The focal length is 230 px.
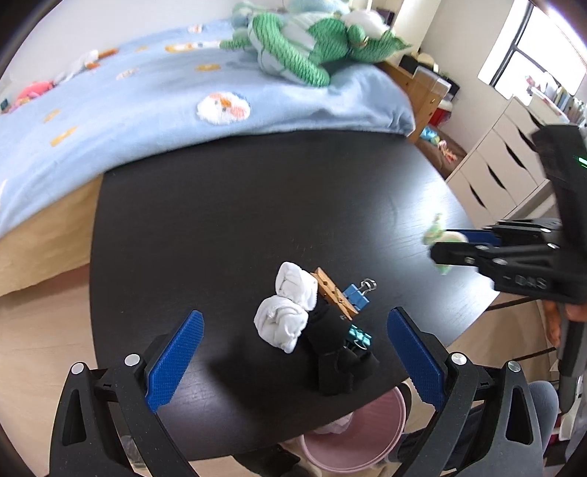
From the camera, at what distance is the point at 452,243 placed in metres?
0.147

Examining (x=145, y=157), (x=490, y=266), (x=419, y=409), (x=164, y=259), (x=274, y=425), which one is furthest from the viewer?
(x=419, y=409)

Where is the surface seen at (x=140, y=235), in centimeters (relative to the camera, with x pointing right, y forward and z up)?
(-17.2, 21.4, 0.6)

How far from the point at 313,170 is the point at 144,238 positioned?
0.235 m

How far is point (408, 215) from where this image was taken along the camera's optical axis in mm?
301

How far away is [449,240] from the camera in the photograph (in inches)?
6.14

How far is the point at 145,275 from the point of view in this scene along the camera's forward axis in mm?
194

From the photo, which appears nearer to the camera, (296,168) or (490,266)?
(490,266)

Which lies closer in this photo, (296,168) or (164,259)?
(164,259)

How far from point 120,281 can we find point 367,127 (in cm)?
47.1

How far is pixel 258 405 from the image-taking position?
0.509 ft

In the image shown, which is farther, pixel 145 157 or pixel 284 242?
pixel 145 157

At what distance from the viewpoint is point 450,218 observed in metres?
0.321

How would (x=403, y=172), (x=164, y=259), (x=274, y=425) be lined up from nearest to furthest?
(x=274, y=425)
(x=164, y=259)
(x=403, y=172)

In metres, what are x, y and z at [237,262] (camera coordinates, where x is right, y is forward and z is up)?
(-0.055, 0.221, -0.024)

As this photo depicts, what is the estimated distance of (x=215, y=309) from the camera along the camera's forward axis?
19.3 centimetres

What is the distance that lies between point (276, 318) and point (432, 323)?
188 mm

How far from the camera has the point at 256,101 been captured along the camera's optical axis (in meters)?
0.311

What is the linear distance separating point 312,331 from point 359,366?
5.1 cm

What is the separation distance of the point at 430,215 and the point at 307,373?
0.291 metres

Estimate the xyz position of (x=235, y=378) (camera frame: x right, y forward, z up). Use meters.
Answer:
(-0.050, 0.165, -0.119)

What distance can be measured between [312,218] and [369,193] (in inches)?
4.09

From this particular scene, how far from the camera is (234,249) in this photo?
0.227 metres
